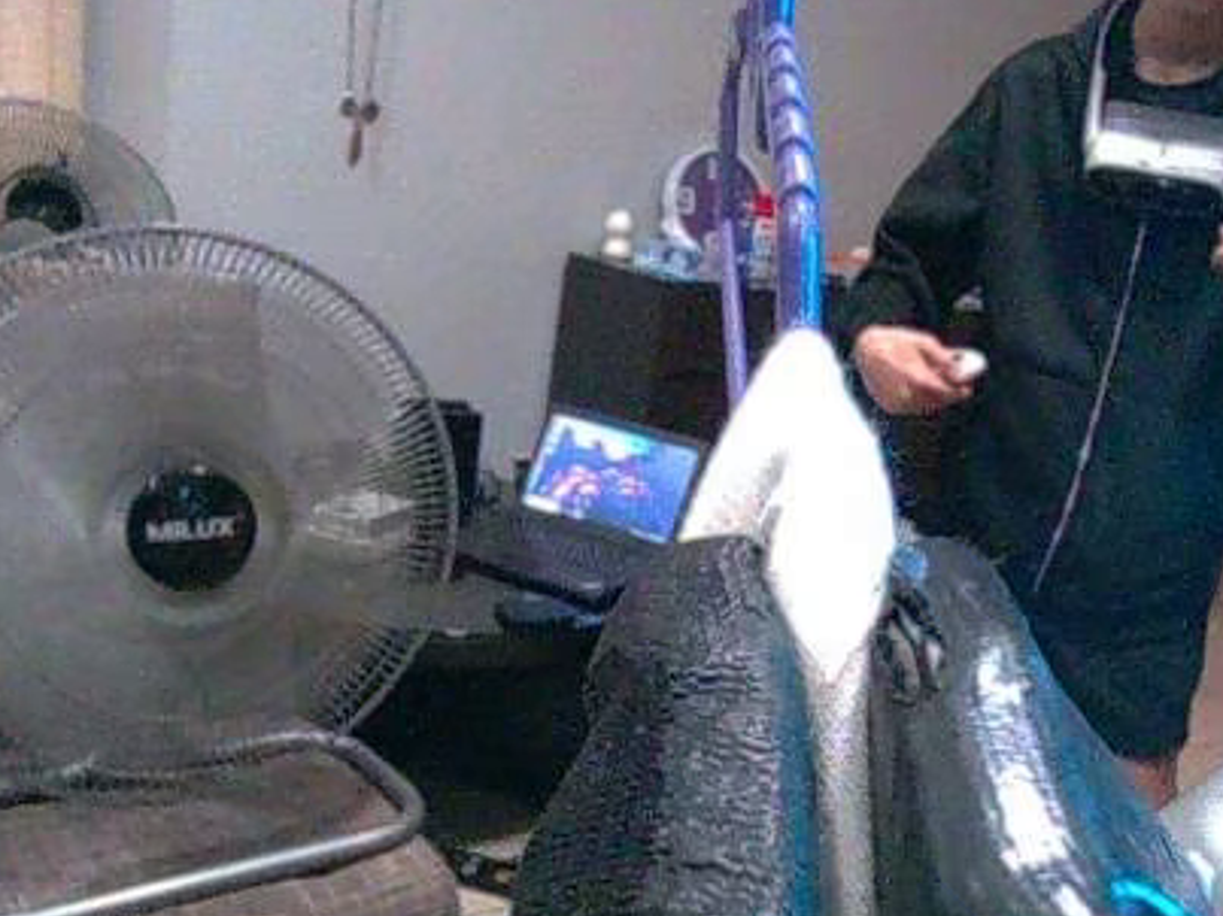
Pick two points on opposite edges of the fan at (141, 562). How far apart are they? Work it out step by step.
Actual size ≈ 44.2 cm
Edge pixels: (141, 229), (141, 765)
Size in pixels = 765 - 229 = 536 px
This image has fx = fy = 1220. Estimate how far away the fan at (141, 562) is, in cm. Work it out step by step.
Depth = focal length · actual size / size in pixels = 1220 · 44.2 / 536 = 100.6 cm
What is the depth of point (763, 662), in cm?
7.1
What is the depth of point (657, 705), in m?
0.07
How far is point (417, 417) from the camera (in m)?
1.09
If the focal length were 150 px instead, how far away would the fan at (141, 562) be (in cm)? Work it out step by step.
Depth = focal length · actual size / size in pixels = 150 · 44.2 / 536 = 12.4 cm
